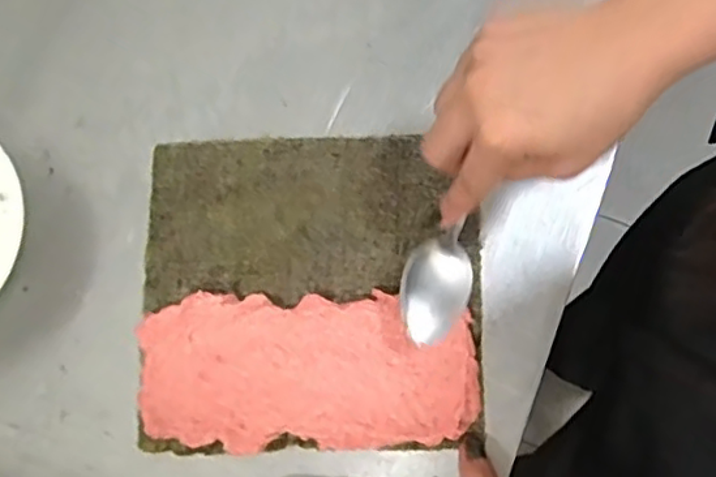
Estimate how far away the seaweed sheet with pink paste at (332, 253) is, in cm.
43.7
